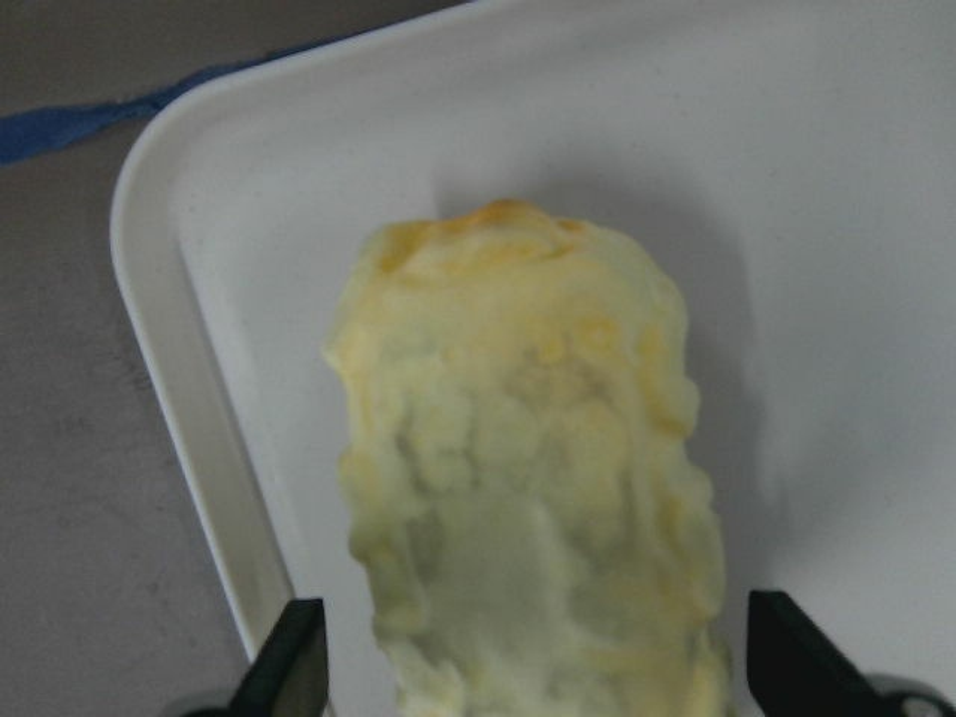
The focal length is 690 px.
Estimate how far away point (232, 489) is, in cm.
16.3
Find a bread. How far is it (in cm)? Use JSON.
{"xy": [535, 534], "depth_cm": 11.9}
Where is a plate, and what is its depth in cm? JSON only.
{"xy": [768, 141], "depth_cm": 14.9}
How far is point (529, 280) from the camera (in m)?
0.12
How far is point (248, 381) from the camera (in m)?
0.16
